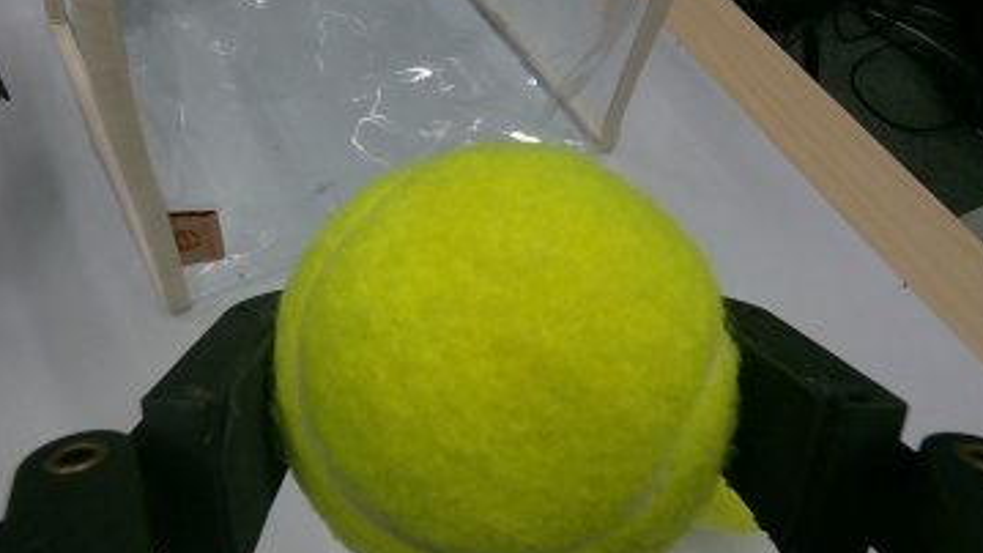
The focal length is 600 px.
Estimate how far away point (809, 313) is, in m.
0.300
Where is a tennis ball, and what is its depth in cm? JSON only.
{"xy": [505, 354], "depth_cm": 6.6}
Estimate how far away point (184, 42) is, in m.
0.344
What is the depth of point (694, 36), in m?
0.423
